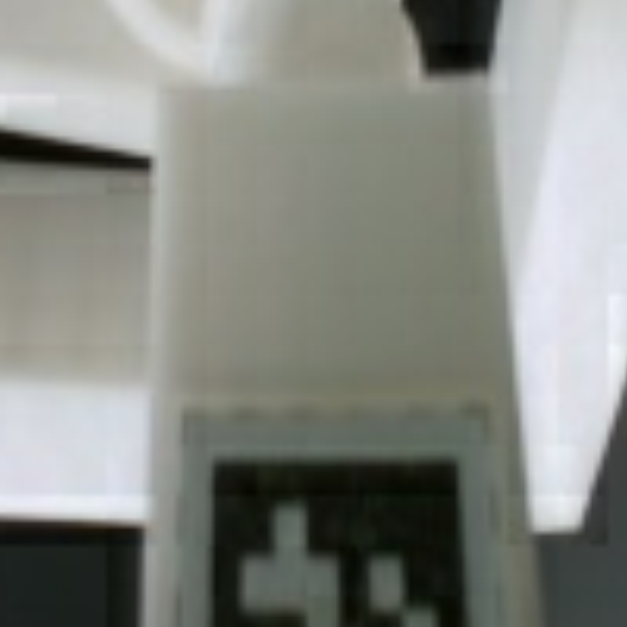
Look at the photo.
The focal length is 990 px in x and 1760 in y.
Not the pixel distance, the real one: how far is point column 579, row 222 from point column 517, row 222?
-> 9 mm.
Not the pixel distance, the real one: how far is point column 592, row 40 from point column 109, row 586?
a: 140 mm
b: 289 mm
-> a
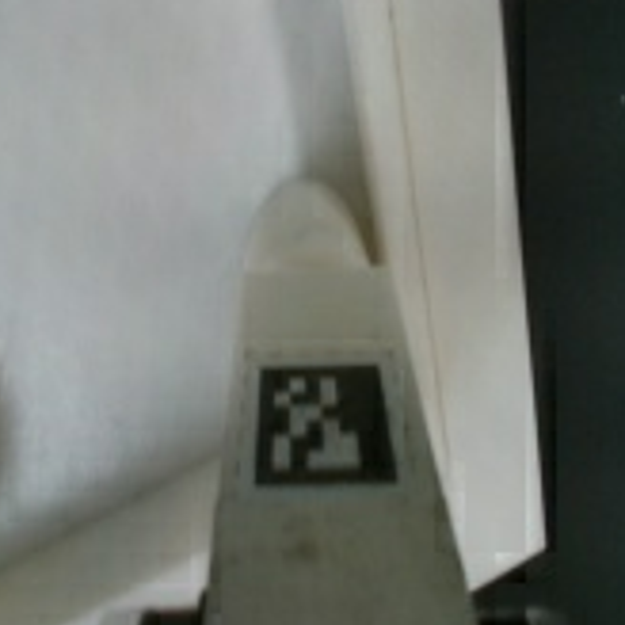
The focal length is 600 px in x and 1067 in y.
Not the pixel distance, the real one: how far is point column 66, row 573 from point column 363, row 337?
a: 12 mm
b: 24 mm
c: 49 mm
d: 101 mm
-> d
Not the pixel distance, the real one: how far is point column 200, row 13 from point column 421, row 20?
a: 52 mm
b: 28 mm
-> a
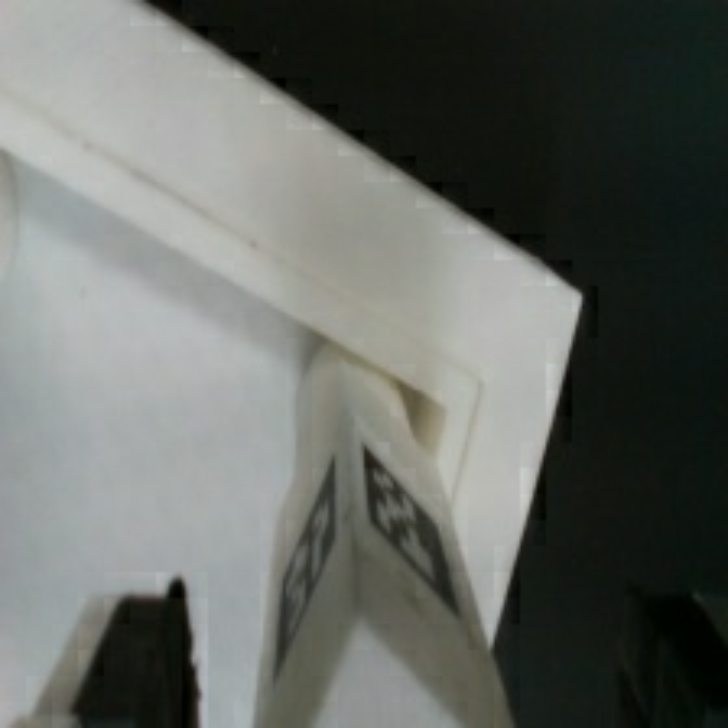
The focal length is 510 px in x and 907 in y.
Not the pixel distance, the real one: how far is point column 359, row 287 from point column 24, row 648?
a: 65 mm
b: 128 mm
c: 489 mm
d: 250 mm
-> b
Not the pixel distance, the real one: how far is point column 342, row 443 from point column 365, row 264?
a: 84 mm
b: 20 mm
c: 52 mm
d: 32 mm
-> d
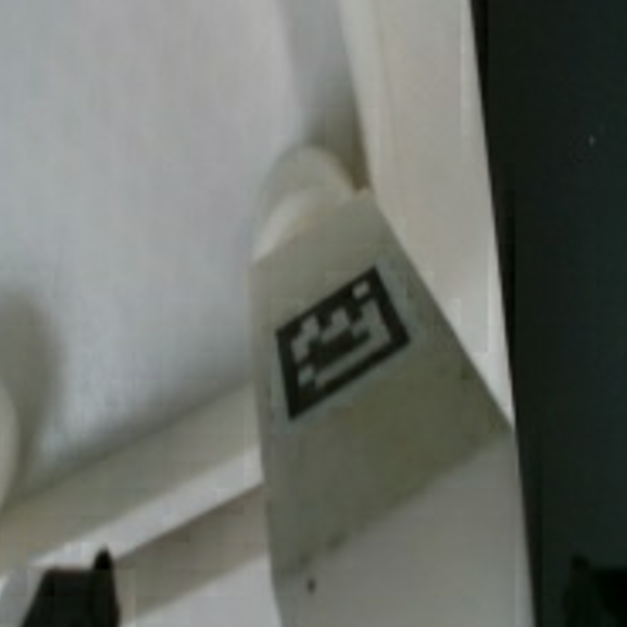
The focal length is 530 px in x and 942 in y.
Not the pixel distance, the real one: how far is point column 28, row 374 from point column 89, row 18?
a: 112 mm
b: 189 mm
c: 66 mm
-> c
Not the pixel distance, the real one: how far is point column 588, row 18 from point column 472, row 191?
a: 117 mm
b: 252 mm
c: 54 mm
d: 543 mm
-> c
